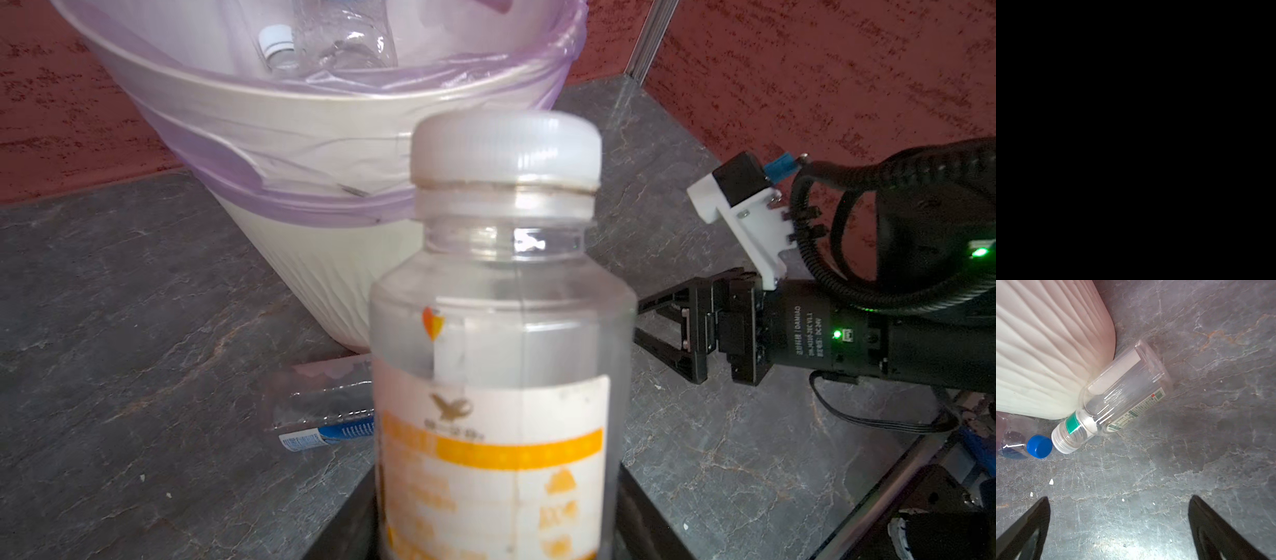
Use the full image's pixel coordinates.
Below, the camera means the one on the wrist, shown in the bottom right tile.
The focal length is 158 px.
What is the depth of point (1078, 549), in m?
0.209
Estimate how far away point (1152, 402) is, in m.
0.180
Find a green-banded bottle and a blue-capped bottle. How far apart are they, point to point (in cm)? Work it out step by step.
Green-banded bottle: pixel (1121, 393), depth: about 16.5 cm
Blue-capped bottle: pixel (1009, 435), depth: about 22.7 cm
Difference in the image plane: about 16.6 cm
Depth difference = 22.7 - 16.5 = 6.2 cm
Total distance = sqrt(difference in the image plane^2 + depth difference^2) = sqrt(16.6^2 + 6.2^2) = 17.7 cm
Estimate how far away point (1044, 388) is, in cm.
17.6
